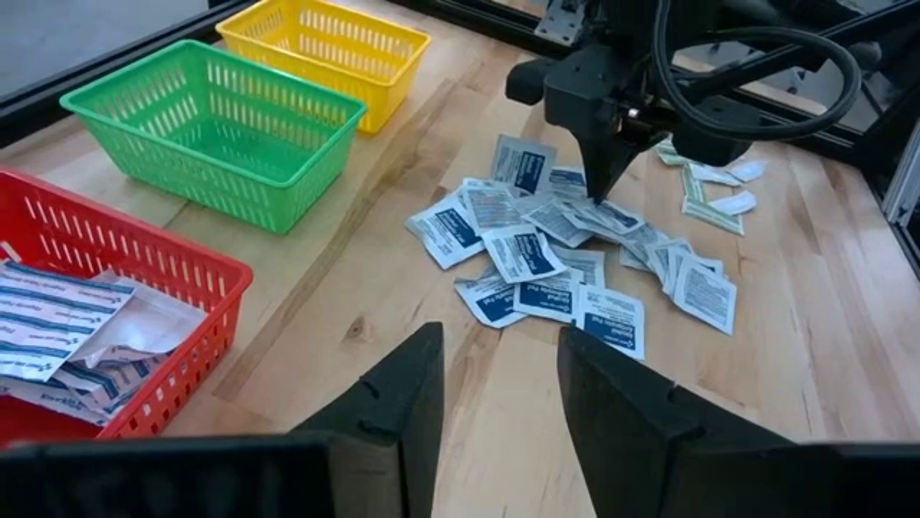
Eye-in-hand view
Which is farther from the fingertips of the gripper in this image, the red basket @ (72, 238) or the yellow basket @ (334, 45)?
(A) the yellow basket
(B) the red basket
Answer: (A)
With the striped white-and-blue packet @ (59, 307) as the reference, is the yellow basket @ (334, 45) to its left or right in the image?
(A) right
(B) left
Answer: (A)
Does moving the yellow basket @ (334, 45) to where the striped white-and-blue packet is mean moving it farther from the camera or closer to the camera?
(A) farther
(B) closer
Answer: (B)
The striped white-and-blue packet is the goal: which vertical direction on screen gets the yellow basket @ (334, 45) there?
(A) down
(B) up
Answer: (A)
